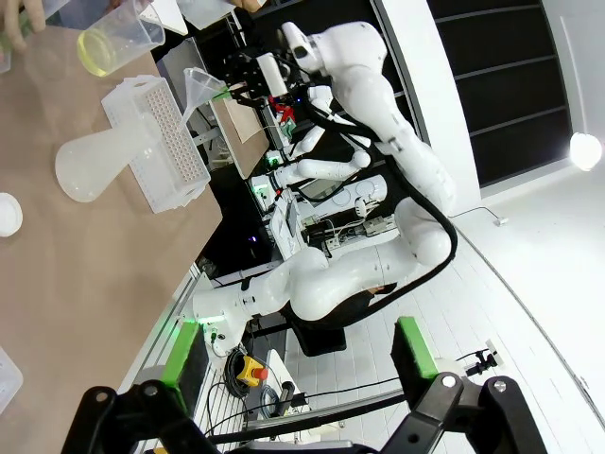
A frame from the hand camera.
Camera distance of the surface at (x=554, y=293)?
260cm
Please estimate how far the surface at (x=545, y=270) lies from the surface at (x=554, y=293).
37cm
What distance separates the surface at (x=516, y=288) from the surface at (x=452, y=52)?
329cm
Compute the depth of the surface at (x=545, y=270) in camera coordinates.
290cm
How far is the surface at (x=330, y=13) from the surface at (x=72, y=131)?
485cm
What depth does the camera see the surface at (x=570, y=303) at?
239cm
Estimate the camera's range to the surface at (x=72, y=131).
47cm
